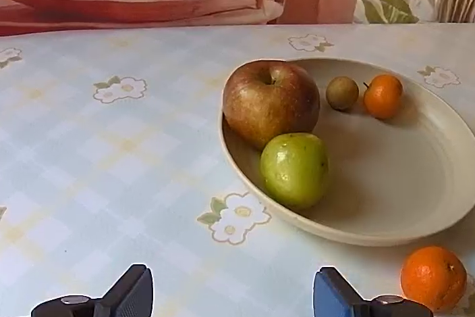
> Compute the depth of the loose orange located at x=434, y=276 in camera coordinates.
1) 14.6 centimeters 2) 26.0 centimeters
2)
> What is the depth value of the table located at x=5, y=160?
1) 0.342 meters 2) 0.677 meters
1)
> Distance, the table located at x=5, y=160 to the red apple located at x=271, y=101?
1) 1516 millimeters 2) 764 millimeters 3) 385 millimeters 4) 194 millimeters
4)
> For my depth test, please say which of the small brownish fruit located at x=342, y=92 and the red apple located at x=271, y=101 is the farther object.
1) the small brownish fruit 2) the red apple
1)
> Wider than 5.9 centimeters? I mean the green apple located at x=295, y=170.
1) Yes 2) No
2)
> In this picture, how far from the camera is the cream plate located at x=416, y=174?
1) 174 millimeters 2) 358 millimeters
2)
